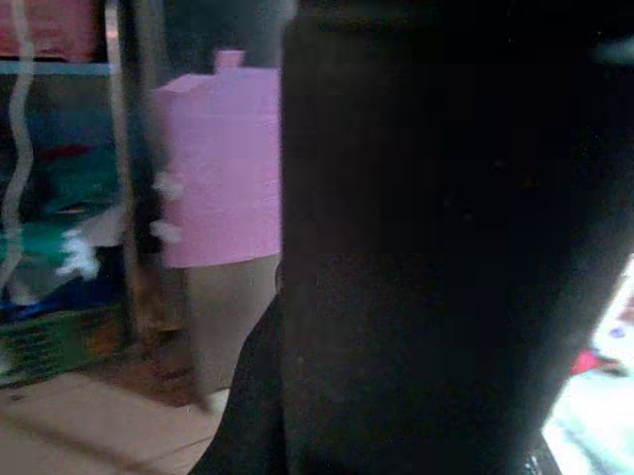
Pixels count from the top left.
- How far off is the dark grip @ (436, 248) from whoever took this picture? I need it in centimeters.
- I'd say 4.6cm.
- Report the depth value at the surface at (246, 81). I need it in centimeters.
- It's about 69.9cm away.
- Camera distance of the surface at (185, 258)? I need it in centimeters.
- The surface at (185, 258) sits about 80.7cm away.
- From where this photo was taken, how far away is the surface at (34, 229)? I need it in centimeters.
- About 86.1cm.
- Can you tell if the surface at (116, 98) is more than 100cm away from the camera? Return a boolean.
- False
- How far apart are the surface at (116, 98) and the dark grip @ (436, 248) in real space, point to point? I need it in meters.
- Roughly 0.964m in a straight line.
